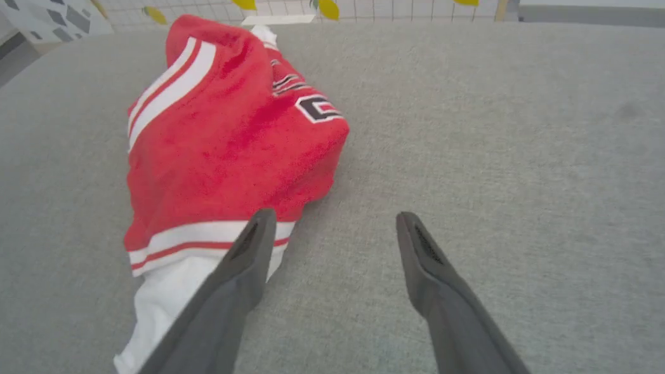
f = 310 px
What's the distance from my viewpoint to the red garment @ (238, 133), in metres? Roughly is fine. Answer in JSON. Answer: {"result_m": 0.18}
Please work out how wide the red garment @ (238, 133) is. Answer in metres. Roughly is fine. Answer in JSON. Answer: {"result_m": 0.13}
